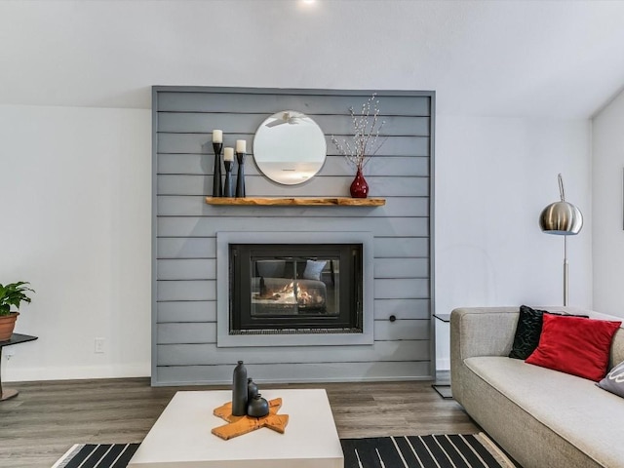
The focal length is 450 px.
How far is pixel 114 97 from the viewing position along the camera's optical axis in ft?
11.4

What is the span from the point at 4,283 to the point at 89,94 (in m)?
1.65

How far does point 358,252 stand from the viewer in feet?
11.7

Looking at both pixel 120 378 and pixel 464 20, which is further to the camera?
pixel 120 378

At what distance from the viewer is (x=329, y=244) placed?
3.52 metres

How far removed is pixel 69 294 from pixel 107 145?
1235mm

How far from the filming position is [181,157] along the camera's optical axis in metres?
3.43

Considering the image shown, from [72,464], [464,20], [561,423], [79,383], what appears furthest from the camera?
[79,383]

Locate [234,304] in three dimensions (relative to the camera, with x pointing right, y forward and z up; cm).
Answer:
(-61, 351, -55)

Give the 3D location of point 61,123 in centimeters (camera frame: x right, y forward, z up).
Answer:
(-200, 357, 88)

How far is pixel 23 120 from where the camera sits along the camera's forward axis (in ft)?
11.6

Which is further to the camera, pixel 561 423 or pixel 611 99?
pixel 611 99

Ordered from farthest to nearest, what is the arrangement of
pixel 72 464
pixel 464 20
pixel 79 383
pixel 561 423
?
pixel 79 383 > pixel 464 20 > pixel 72 464 > pixel 561 423

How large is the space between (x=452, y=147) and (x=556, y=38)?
1096 millimetres

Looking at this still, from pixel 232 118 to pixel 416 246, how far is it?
1.76m

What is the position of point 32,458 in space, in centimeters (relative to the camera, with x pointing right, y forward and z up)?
(-142, 228, -115)

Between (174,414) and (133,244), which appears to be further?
(133,244)

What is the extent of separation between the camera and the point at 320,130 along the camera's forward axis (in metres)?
3.49

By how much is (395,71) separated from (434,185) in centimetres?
92

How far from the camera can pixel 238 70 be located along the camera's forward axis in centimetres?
327

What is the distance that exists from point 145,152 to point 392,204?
2039 mm

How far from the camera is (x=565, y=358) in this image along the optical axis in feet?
8.10

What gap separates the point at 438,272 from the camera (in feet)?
12.5
